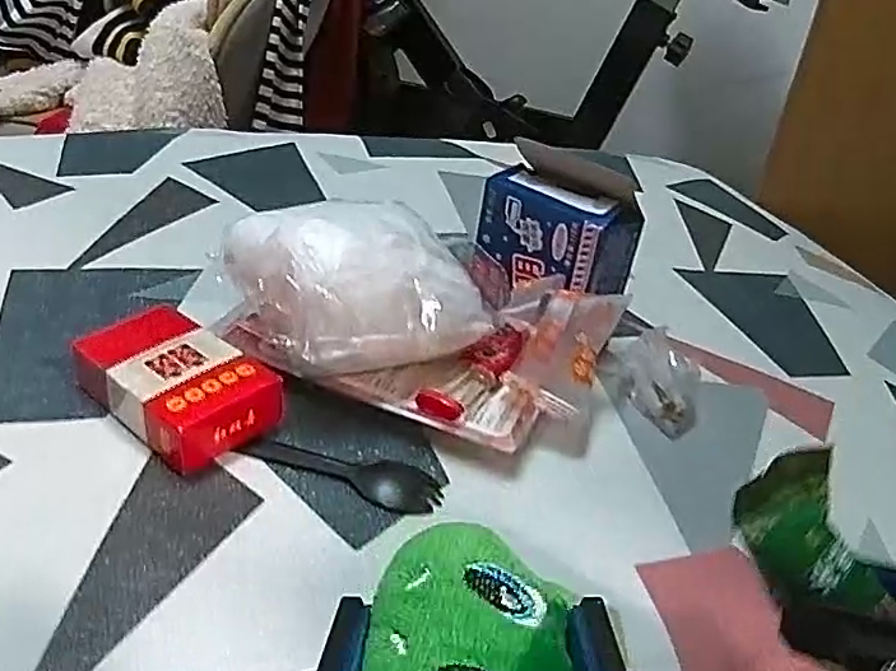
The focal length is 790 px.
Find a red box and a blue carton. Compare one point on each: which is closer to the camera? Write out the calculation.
Red box: at (191, 394), depth ~ 30.6 cm
Blue carton: at (560, 215), depth ~ 39.1 cm
Compare the depths: 30.6 < 39.1
Closer to the camera: red box
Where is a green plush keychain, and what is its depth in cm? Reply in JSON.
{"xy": [468, 663], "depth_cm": 10.6}
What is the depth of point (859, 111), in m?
0.72
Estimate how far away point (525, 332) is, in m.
0.37
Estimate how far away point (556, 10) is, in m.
1.33
